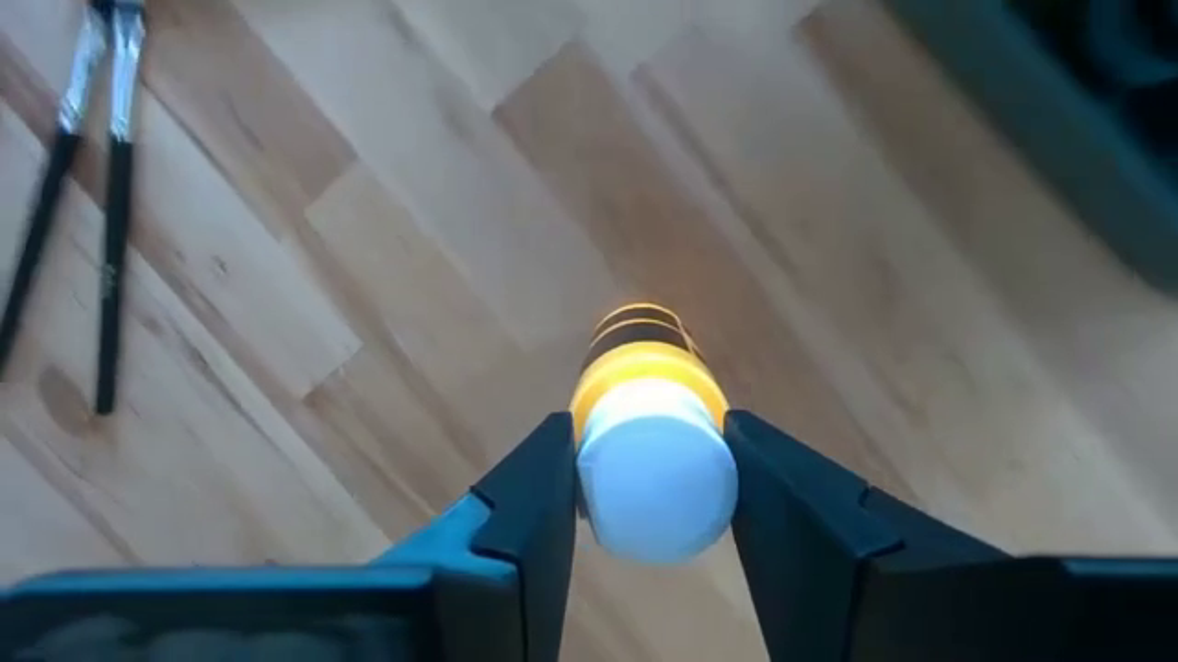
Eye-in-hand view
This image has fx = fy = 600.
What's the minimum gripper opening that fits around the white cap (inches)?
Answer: around 0.9 inches
